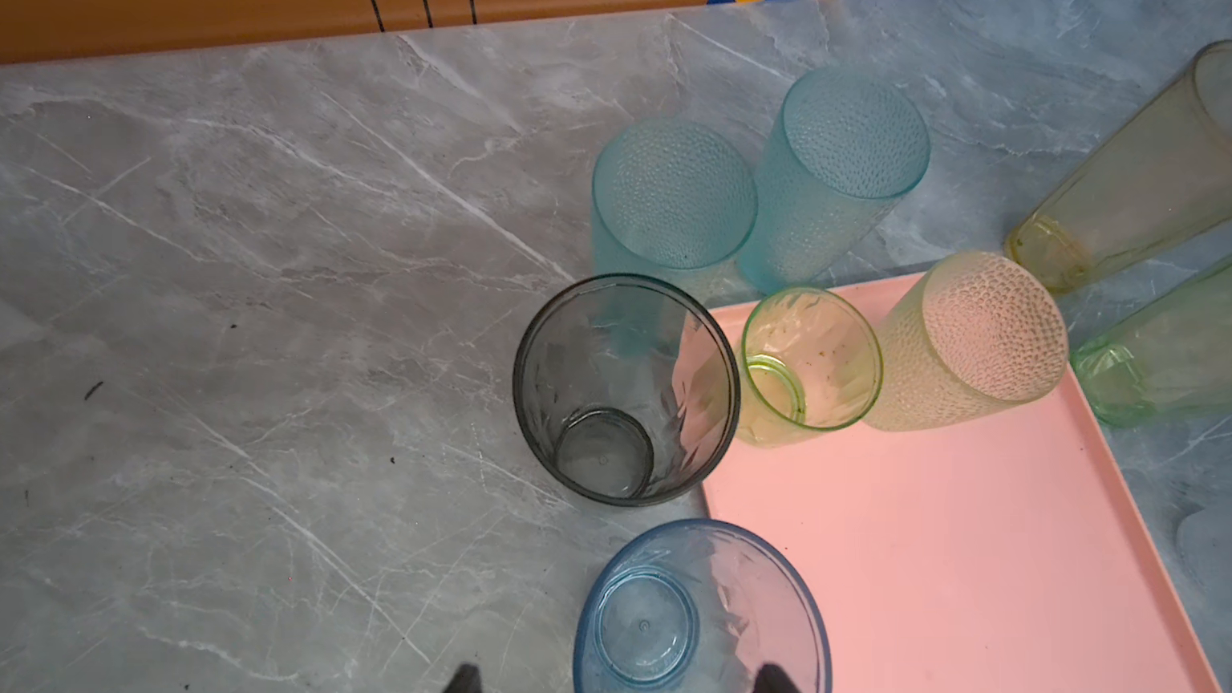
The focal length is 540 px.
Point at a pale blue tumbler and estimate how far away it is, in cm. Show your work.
Pixel: (845, 156)
Endpoints: (771, 133), (868, 230)
Size in pixels = √((868 - 771)² + (230 - 133)²) = 137 px
Real size ≈ 6.9 cm
Distance from the camera = focal length × real size / size in pixels = 540 × 6.9 / 137 = 27.2 cm
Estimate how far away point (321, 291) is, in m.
0.339
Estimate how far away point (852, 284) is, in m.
0.385
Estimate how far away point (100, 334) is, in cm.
31.6
